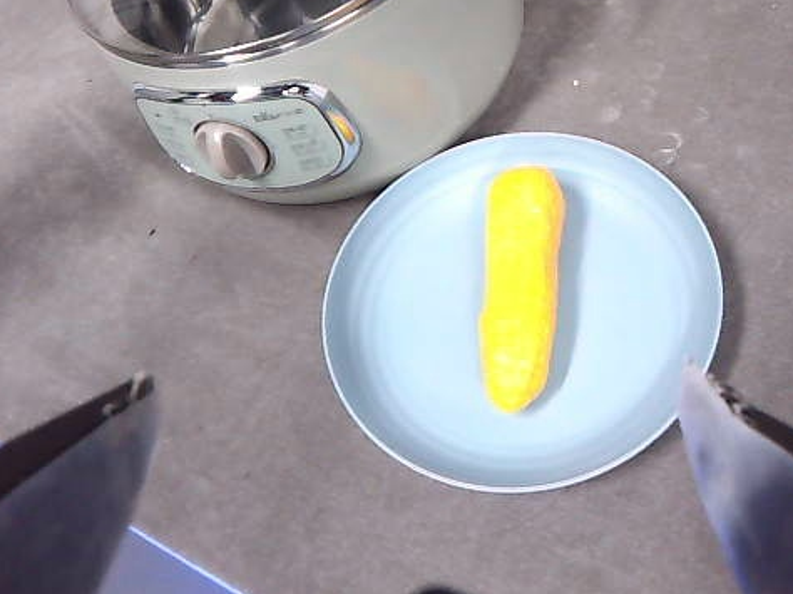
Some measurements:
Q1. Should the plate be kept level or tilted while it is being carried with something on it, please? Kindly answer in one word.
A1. Level

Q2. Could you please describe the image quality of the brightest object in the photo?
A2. Overexposed, with washed-out detail

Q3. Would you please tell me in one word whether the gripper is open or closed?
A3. Open

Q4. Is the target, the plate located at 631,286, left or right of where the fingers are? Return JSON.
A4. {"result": "right"}

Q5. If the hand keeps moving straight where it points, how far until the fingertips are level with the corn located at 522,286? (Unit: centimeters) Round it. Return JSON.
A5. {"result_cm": 22}

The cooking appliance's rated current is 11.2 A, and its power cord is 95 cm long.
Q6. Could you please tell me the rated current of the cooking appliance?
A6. The cooking appliance's rated current is 11.2 A.

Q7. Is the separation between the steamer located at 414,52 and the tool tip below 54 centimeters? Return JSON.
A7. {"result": true}

